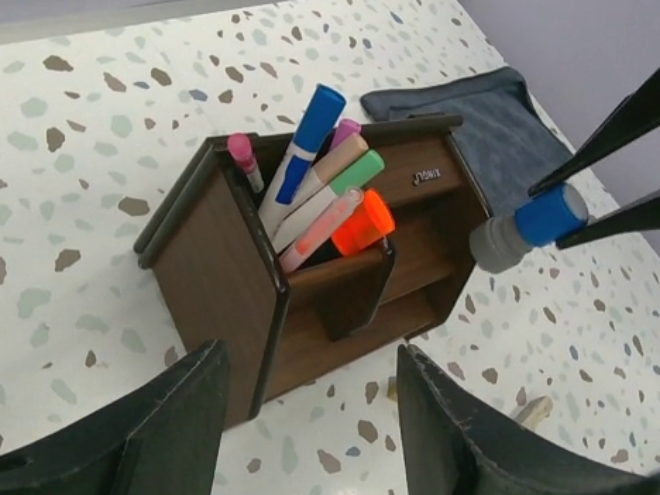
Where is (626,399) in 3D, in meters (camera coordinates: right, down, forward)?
(0.318, 0.163, 0.573)

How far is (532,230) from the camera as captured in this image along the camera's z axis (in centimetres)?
30.4

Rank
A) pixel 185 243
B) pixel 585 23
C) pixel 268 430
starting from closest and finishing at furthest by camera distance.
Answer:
1. pixel 185 243
2. pixel 268 430
3. pixel 585 23

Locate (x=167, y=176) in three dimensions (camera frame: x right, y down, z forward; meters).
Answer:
(-0.122, -0.053, 0.417)

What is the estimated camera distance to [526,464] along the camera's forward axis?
70 mm

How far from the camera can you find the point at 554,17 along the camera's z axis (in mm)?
780

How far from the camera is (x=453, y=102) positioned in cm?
64.7

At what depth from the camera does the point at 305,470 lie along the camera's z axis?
0.364 metres

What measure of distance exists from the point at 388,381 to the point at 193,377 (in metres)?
0.338

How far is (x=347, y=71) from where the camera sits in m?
0.592

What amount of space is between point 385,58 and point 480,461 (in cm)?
62.0

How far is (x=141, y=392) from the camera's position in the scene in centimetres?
10.4

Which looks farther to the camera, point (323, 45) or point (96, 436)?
point (323, 45)

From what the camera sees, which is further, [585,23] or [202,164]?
[585,23]

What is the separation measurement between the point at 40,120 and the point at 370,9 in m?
0.429

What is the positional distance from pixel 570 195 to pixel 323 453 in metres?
0.232

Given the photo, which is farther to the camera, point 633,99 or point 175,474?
point 633,99

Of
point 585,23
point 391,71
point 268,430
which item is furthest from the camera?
point 585,23

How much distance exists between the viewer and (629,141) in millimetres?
256

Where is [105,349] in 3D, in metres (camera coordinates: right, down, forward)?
(-0.138, 0.062, 0.337)

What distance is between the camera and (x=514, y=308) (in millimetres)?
550

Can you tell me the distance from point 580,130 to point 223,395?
81.2cm

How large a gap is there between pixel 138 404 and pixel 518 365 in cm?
47.5
